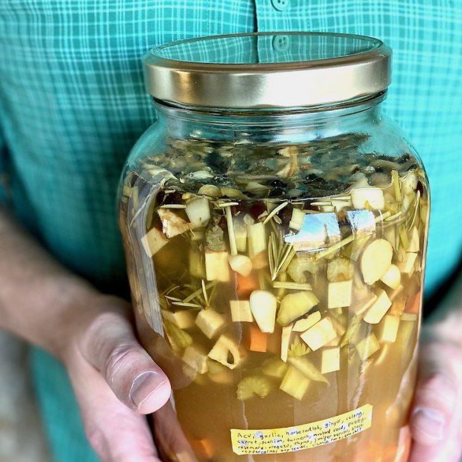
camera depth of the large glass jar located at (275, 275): 46.8 cm
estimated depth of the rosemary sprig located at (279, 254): 46.3 cm
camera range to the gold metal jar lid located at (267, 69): 44.2 cm
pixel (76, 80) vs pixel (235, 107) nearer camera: pixel (235, 107)
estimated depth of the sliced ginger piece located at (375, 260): 48.2 cm
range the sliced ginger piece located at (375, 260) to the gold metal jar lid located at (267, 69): 10.6 cm
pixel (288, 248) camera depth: 46.2 cm
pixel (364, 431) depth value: 54.1 cm
